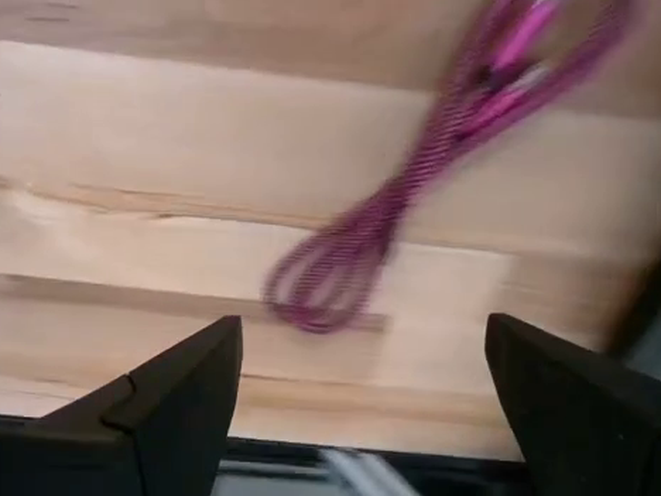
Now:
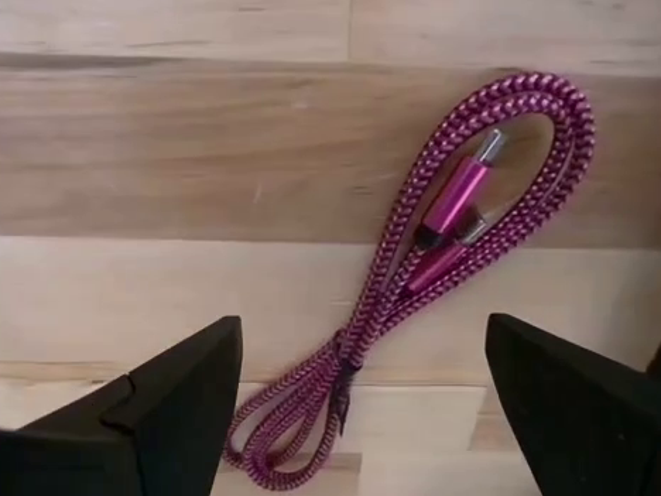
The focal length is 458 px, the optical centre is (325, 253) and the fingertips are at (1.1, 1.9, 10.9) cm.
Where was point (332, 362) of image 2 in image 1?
[377, 215]
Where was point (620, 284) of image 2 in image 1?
[646, 157]
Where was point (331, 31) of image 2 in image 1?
out of view
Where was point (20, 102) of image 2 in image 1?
out of view
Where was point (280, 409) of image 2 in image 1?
[322, 262]
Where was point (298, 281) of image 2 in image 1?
[360, 127]
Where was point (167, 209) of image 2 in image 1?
[258, 41]
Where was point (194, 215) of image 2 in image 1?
[281, 49]
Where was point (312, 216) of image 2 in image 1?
[384, 59]
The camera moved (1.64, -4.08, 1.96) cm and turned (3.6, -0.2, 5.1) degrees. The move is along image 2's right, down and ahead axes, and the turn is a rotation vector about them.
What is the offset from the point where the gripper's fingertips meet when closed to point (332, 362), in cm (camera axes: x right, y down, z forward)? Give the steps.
Same point in image 1: (377, 215)
Lens distortion: small
Corrected for the turn = (377, 215) rotated by (-3.6, 0.2, -5.1) degrees = (376, 239)
Shift in y = 239 − 362 = -123 px
Pixels from centre = 239 − 253 = -14 px
Depth = (focal length × move down − pixels from centre × move ahead) ÷ shift = (458 × (-4.08) − (-14) × 1.96) ÷ (-123) = (-1868.64 − (-27.44)) ÷ (-123) = -1841.2 ÷ (-123) = 15.0 cm
Right of the camera = (x − centre x) × depth ÷ focal length = (332 − 325) × 15.0 ÷ 458 = 0.2 cm
Down from the camera = (y − centre y) × depth ÷ focal length = (362 − 253) × 15.0 ÷ 458 = 3.6 cm
From the fingertips = (right, down, depth) − fingertips = (0.2, 3.6, 15.0) − (1.1, 1.9, 10.9) = (-0.9, 1.7, 4.1) cm
Would the fingertips close on that exact spot? no
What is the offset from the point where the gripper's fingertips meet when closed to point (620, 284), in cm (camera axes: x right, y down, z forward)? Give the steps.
Same point in image 1: (646, 157)
Lens distortion: small
Corrected for the turn = (646, 157) rotated by (-3.6, 0.2, -5.1) degrees = (636, 159)
Shift in y = 159 − 284 = -125 px
Pixels from centre = 159 − 253 = -94 px
Depth = (focal length × move down − pixels from centre × move ahead) ÷ shift = (458 × (-4.08) − (-94) × 1.96) ÷ (-125) = (-1868.64 − (-184.24)) ÷ (-125) = -1684.4 ÷ (-125) = 13.5 cm
Right of the camera = (x − centre x) × depth ÷ focal length = (620 − 325) × 13.5 ÷ 458 = 8.7 cm
Down from the camera = (y − centre y) × depth ÷ focal length = (284 − 253) × 13.5 ÷ 458 = 0.9 cm
From the fingertips = (right, down, depth) − fingertips = (8.7, 0.9, 13.5) − (1.1, 1.9, 10.9) = (7.6, -1.0, 2.6) cm
Would the fingertips close on that exact spot? no
